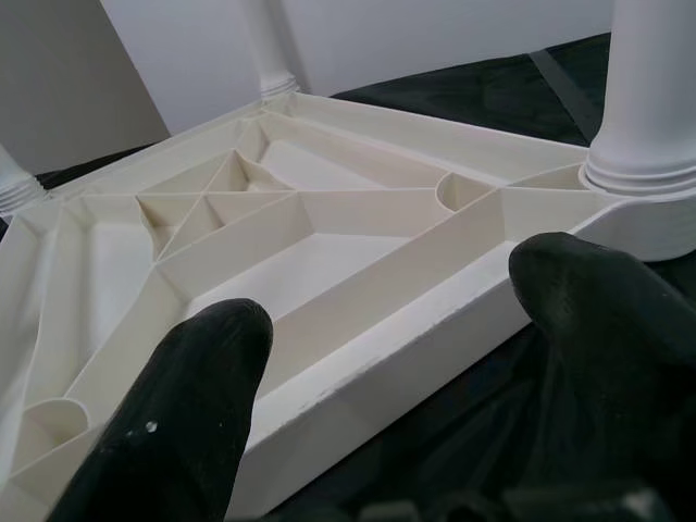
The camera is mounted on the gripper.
> what depth is the point at <170, 260> at
10 inches.
> Who's closer to the camera, the point at <390, 481> or the point at <302, 321>?
The point at <390, 481>.
> Can you tell if the point at <469, 440> is more than 15 inches away from the camera?
Nope.
> the camera and the point at <647, 250> more than 10 inches apart?
Nope.
> At what distance from the camera does the point at <523, 89> appear?
18 inches.
> Could you work out the distance between the point at <190, 423> and the point at <647, 250>?
8 inches.
